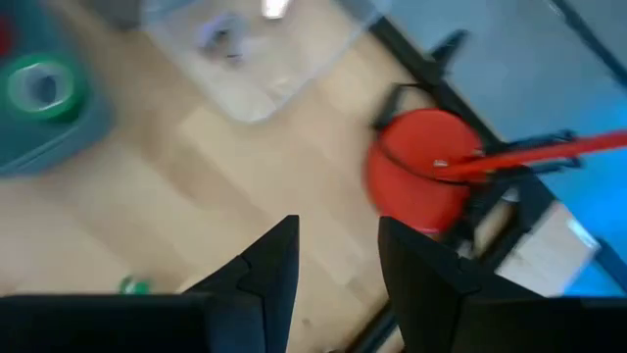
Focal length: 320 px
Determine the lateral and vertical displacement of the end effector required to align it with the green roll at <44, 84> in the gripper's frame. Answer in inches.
Left by 10.7 inches, up by 1.2 inches.
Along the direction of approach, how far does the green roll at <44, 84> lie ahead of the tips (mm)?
223 millimeters.
